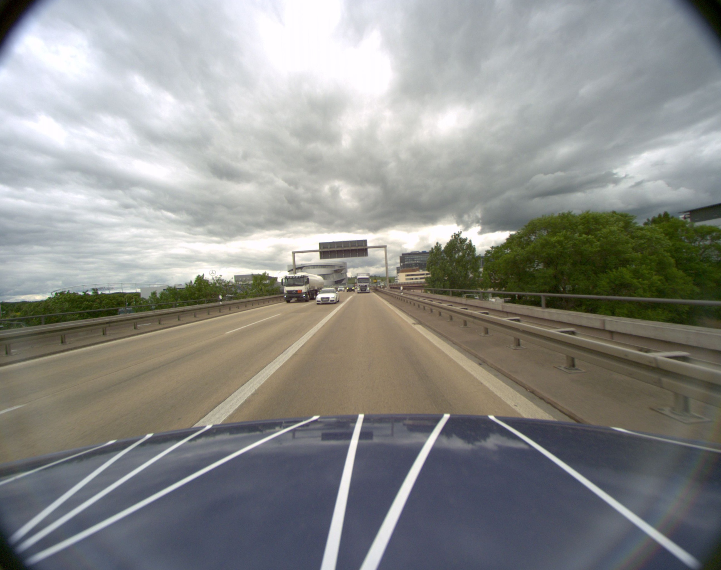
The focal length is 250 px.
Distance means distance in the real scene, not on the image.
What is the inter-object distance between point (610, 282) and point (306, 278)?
1553 inches

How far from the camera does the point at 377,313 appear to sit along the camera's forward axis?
14401 mm

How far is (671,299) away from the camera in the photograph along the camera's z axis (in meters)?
33.7

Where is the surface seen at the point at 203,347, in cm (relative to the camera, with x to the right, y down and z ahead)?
(-497, 186, 794)

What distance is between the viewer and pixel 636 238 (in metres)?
36.9

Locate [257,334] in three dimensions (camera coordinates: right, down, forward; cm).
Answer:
(-400, 177, 969)

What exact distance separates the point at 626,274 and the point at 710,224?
2622 centimetres

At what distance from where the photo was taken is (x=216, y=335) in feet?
33.0

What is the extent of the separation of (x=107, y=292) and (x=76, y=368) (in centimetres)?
4617

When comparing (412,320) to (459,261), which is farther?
(459,261)

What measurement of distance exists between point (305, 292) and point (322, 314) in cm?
1166

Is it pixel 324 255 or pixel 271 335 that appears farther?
pixel 324 255

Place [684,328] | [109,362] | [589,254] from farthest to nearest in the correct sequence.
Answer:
[684,328], [589,254], [109,362]

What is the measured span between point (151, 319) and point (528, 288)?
154 feet

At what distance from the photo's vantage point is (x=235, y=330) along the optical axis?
1076 centimetres

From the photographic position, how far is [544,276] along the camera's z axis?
37.8 metres

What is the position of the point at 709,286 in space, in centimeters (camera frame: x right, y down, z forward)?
(6182, -30, 4498)

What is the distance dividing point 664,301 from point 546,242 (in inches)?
715

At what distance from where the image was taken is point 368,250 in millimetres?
42085

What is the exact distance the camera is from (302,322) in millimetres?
12150

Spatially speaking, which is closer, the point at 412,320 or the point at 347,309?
the point at 412,320

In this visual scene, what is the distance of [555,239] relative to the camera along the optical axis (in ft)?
119

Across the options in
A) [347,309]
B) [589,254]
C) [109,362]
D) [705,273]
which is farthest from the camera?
[705,273]
